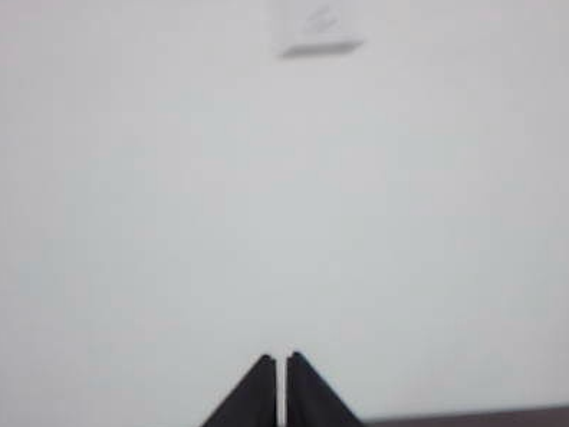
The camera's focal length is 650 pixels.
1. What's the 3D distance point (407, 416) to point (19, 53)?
About 622mm, straight-line.
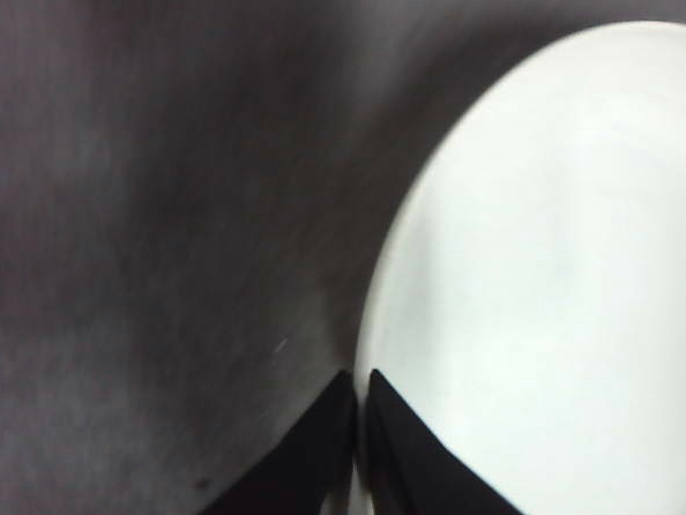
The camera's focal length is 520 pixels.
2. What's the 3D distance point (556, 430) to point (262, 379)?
About 92mm, straight-line.
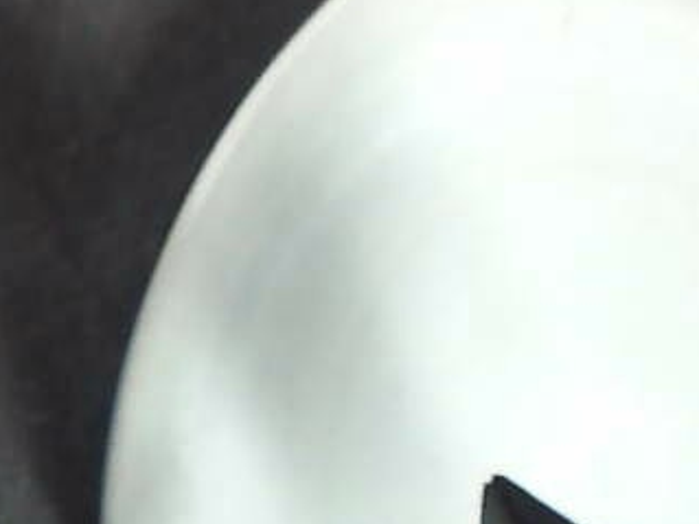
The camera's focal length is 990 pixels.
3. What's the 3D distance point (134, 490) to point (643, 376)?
About 107mm, straight-line.
